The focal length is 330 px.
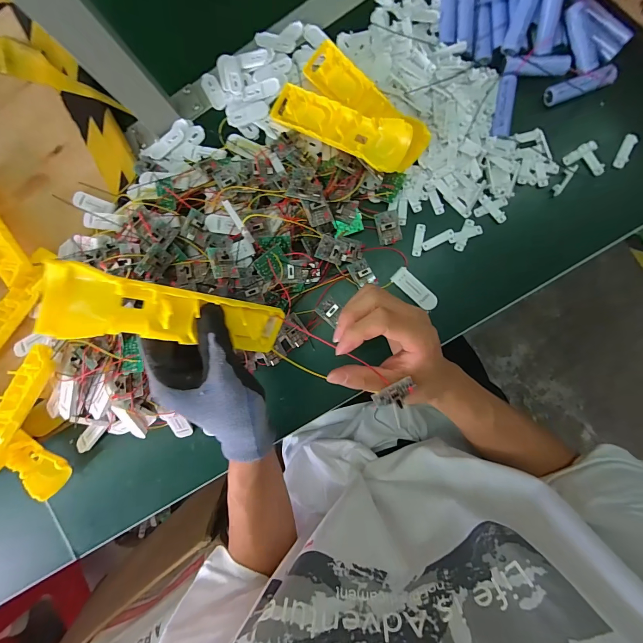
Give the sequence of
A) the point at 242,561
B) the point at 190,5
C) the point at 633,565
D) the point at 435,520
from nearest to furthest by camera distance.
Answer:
the point at 633,565
the point at 435,520
the point at 242,561
the point at 190,5

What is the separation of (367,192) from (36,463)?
0.524 metres

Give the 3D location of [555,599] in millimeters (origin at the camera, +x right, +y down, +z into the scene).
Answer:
(145, 172, 205)

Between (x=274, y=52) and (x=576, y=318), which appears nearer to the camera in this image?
(x=274, y=52)

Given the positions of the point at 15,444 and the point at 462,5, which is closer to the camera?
the point at 462,5

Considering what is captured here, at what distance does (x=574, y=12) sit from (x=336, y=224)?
0.316 metres

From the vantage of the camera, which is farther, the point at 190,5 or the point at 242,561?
the point at 190,5

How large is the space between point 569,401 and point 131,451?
119.2cm

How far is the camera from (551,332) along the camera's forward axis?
40.73 inches

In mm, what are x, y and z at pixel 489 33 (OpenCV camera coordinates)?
(179, -307, 351)

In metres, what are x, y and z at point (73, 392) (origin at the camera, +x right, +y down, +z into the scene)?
(-0.271, 0.077, 0.361)

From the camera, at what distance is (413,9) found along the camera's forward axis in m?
0.371

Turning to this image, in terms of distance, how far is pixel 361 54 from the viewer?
37.7 centimetres

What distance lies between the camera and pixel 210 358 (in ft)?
0.831

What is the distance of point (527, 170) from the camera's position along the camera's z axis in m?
0.364

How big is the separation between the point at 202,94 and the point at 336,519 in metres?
0.506

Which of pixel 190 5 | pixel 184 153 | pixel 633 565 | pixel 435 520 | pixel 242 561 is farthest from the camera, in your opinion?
pixel 190 5

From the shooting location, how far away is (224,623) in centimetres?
28.3

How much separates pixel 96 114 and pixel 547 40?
52.0 cm

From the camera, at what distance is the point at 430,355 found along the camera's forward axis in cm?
26.0

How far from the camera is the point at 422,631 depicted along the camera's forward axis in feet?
0.755

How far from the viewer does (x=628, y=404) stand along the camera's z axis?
1099 millimetres

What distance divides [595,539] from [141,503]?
48.0 cm
